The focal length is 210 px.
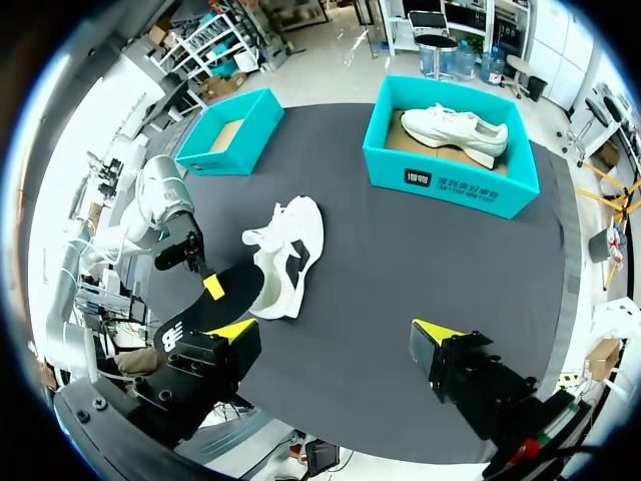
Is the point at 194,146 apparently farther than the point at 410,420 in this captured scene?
Yes

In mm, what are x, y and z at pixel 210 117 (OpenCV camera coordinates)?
(-560, -576, 687)

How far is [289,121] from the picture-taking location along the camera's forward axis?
645 mm

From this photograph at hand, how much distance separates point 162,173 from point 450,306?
2.241 feet

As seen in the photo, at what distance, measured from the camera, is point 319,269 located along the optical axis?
48.1 centimetres

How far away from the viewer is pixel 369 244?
18.27 inches

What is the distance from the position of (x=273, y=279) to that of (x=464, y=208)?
0.452 metres

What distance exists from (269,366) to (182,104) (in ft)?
15.066

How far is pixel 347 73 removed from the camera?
1.823 meters

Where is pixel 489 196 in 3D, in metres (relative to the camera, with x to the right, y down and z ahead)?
(0.320, -0.104, 0.347)

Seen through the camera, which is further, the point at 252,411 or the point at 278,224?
the point at 252,411

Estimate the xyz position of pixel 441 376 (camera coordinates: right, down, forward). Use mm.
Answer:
(43, 53, 66)

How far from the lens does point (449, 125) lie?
15.39 inches

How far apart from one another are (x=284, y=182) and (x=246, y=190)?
0.465 feet

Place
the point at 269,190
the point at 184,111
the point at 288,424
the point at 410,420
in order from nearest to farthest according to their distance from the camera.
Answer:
the point at 410,420, the point at 288,424, the point at 269,190, the point at 184,111

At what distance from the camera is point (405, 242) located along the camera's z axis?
1.455 feet

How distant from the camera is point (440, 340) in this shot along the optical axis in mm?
78

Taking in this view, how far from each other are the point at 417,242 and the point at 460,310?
0.178 metres

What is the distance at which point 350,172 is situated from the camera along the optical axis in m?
0.522

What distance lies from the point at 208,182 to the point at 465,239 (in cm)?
86.7

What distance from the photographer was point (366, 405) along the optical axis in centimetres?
37.3

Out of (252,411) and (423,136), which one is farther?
(252,411)

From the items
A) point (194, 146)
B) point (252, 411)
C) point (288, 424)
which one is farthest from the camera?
point (252, 411)
